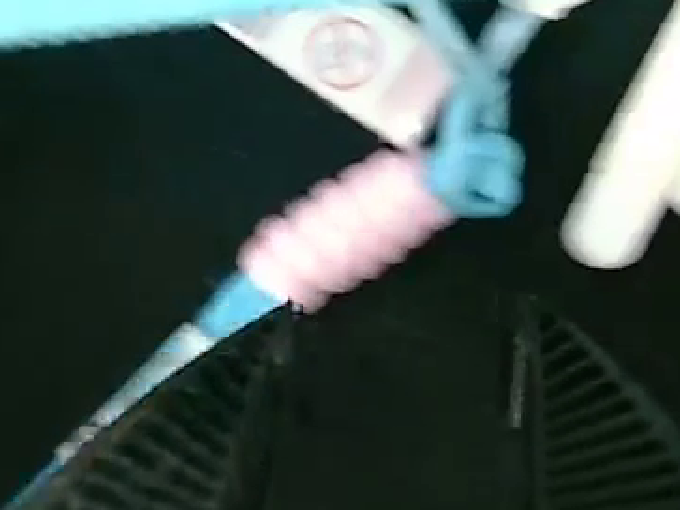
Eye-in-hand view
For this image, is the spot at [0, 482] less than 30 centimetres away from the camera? yes
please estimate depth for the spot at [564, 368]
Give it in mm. roughly 113 millimetres
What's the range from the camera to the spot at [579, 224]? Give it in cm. roughly 13.8 centimetres
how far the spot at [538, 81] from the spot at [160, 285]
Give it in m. roughly 0.074 metres
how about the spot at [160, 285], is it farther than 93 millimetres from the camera yes
